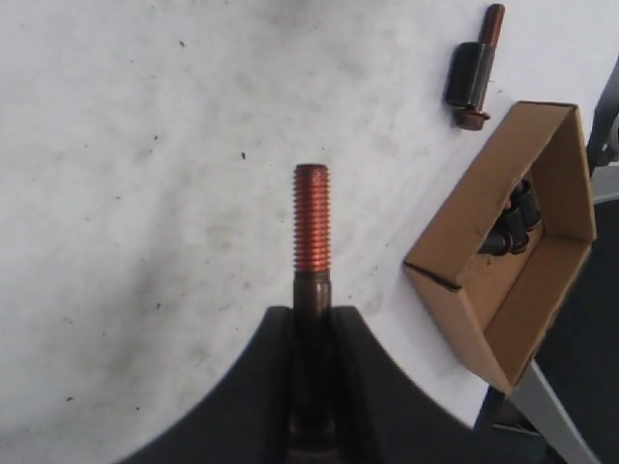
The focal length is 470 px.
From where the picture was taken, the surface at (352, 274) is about 266 millimeters away.
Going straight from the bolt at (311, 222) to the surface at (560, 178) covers 323 millimeters.
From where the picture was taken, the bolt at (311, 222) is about 109 millimeters away.
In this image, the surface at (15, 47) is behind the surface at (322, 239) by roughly 30 millimeters.
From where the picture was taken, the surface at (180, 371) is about 205 millimeters away.
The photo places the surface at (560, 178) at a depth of 367 millimeters.
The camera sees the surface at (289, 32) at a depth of 199 millimeters.
